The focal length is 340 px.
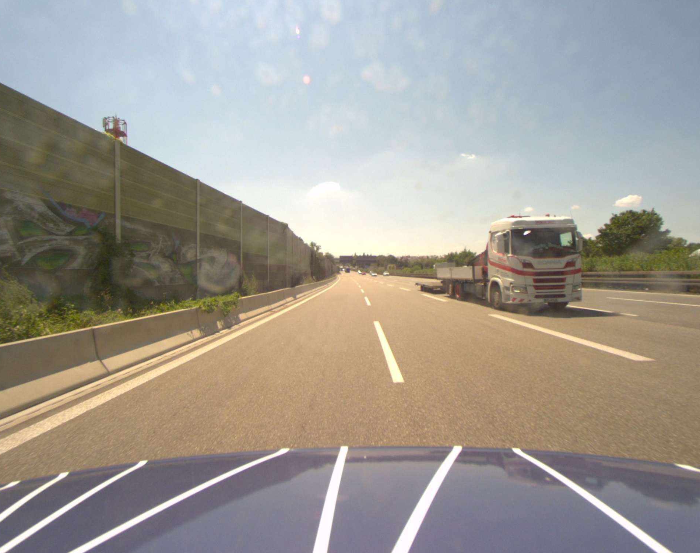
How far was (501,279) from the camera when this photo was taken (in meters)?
13.7

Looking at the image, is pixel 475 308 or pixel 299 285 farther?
pixel 299 285

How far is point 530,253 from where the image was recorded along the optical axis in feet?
46.0

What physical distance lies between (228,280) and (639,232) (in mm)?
58355

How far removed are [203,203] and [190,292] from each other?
3648mm

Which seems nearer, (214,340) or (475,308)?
(214,340)

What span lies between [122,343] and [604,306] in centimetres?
1631

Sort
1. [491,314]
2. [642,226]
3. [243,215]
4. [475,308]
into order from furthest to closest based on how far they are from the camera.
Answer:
[642,226] > [243,215] > [475,308] > [491,314]

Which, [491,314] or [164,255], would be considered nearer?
[164,255]

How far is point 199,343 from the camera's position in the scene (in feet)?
28.1

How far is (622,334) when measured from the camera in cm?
820

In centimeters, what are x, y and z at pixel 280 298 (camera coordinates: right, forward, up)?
(-386, 1837, -120)

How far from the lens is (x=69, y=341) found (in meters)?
5.94

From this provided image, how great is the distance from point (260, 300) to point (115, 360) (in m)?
8.79

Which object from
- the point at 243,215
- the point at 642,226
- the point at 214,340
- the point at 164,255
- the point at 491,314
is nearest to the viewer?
the point at 214,340

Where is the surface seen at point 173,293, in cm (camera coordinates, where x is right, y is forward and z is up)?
(-614, 1154, -59)

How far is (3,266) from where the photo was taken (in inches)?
250

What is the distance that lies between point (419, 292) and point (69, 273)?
22.5 metres

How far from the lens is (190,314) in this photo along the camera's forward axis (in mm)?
8623

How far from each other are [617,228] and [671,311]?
156 feet

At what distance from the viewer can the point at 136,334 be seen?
6.47 m

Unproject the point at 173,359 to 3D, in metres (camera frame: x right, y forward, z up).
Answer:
(-3.81, 7.12, -1.78)

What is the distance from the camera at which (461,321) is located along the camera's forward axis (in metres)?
11.2
